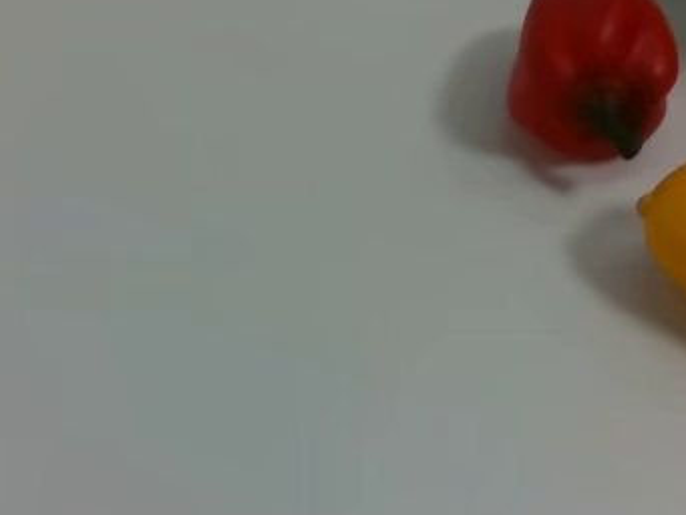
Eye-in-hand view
**Determine whether the surface at (x=109, y=471) is located at a distance greater than 0.48 meters from the camera. (Y/N)**
N

**Determine whether the surface at (x=602, y=491) is located at a distance greater than 0.2 meters from the camera. (Y/N)**
Y

**Determine whether the surface at (x=509, y=87) is located at a distance greater than 0.55 meters from the camera. (Y/N)**
N

**Determine whether the surface at (x=634, y=244) is located at a distance greater than 0.2 meters from the camera. (Y/N)**
Y

